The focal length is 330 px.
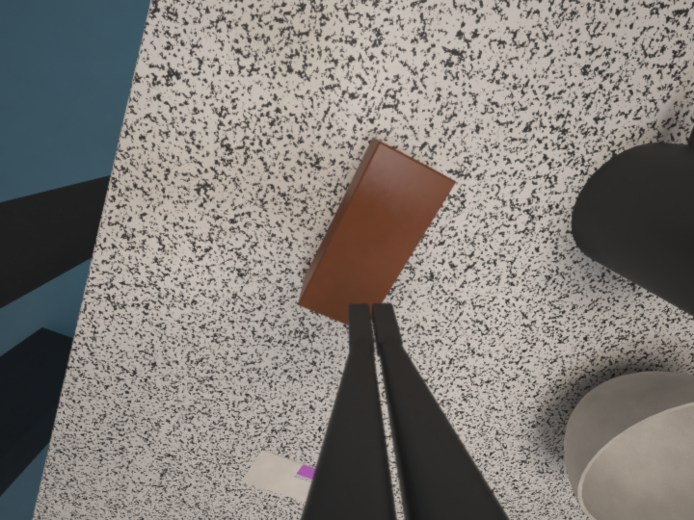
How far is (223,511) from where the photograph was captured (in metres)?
0.36

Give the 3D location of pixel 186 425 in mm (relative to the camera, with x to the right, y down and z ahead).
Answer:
(-150, 155, 307)

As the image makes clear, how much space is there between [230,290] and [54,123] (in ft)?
3.50

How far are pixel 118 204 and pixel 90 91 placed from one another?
951 mm

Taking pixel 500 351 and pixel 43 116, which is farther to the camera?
pixel 43 116

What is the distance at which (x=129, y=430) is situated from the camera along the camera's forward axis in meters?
0.31

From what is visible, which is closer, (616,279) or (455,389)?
(616,279)

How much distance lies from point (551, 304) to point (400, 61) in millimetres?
212

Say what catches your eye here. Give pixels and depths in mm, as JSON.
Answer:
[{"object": "card", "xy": [280, 476], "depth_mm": 337}, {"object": "block", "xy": [373, 231], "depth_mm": 191}, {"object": "bowl", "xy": [641, 456], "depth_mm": 308}]

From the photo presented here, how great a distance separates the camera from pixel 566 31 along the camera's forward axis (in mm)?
188

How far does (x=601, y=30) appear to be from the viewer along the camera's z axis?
7.39 inches

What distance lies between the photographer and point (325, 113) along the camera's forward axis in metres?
0.20

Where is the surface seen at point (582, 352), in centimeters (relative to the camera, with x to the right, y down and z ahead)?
(20.1, 7.9, 28.0)

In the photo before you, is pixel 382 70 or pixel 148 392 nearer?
pixel 382 70

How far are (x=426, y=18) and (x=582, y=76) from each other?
10.1cm

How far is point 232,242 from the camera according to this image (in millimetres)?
236

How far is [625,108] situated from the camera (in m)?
0.20

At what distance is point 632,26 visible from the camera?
18.7 centimetres
